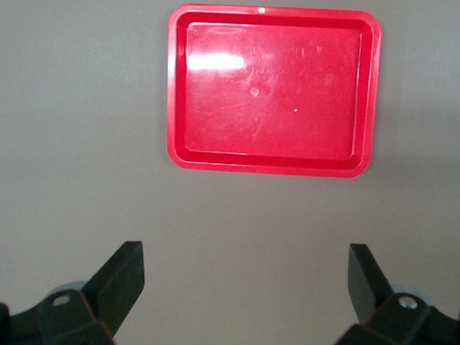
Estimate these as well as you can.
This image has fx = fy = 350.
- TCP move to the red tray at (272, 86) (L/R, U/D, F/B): 16 millimetres right, 103 millimetres up, 428 millimetres forward
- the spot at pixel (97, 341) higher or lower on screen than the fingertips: lower
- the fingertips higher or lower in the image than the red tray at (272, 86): lower
